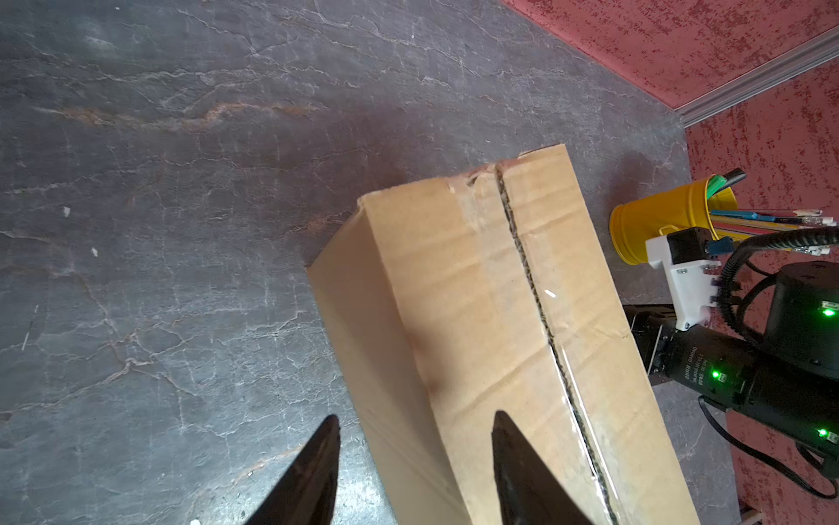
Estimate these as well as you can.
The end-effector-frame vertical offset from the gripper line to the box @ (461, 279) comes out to 2.6 centimeters up.
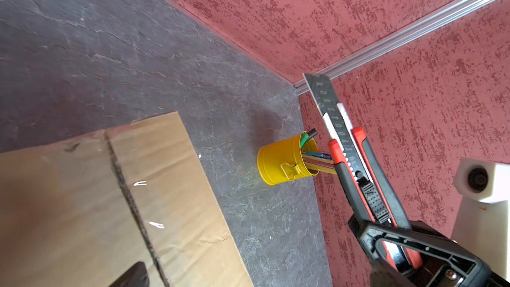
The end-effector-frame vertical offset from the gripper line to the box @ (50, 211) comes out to 1.2 centimeters up.
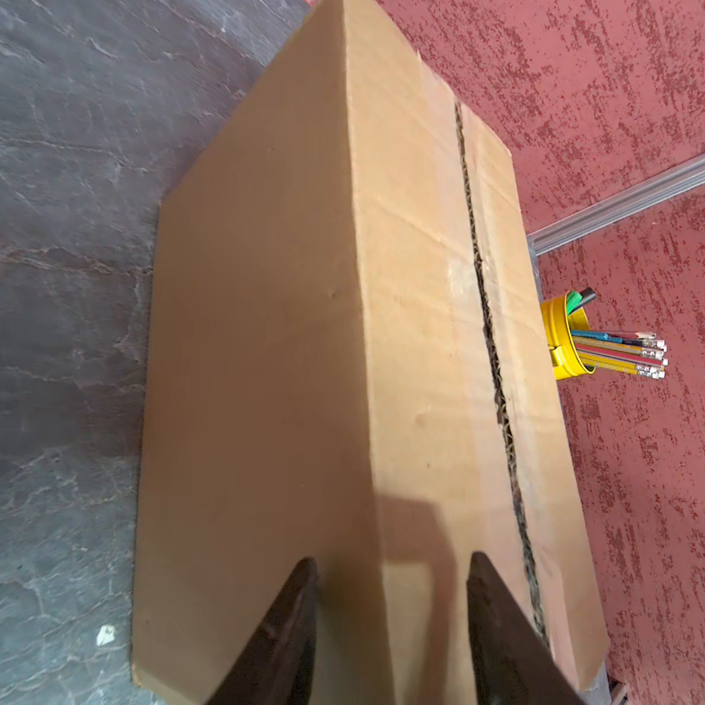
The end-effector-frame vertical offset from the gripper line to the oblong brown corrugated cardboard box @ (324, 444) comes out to 2.0 centimeters up.
